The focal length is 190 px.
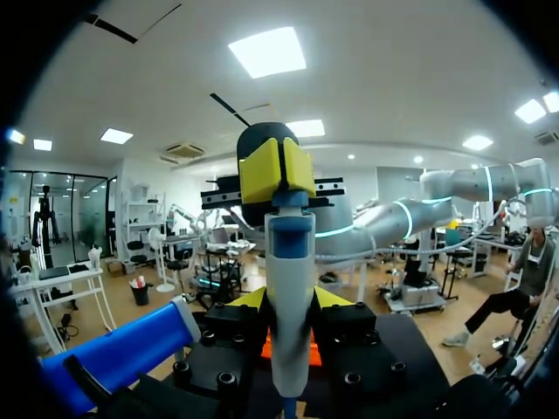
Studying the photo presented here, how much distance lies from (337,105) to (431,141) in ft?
7.683

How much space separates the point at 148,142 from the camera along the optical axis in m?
2.657

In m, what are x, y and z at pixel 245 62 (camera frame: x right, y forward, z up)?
(-0.398, 1.246, 1.472)

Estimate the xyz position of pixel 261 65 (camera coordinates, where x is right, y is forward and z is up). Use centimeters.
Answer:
(-25.5, 131.0, 147.6)

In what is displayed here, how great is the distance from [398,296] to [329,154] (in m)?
3.305

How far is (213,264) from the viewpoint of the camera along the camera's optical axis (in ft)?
8.898

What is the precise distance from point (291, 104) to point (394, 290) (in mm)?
2796

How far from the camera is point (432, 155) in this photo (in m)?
3.232

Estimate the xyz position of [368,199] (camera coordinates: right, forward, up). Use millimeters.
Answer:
(2253, 4880, 544)

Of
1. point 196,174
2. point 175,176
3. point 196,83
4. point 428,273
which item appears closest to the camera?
point 196,83

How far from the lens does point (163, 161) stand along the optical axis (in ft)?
13.201

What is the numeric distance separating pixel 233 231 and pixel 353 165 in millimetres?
4093

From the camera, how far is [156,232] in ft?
7.641

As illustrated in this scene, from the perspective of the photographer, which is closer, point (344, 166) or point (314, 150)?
point (314, 150)

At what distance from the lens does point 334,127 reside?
285.9cm

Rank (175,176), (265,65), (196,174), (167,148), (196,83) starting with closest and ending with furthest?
(265,65), (196,83), (167,148), (175,176), (196,174)

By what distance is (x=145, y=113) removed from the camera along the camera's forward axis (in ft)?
5.622

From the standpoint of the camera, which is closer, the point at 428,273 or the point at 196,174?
the point at 428,273

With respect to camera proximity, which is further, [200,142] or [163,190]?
[163,190]

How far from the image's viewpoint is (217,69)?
1.328m

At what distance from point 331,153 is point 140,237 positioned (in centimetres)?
489.3

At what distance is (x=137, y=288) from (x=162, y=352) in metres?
2.356

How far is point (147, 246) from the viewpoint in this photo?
339.9cm
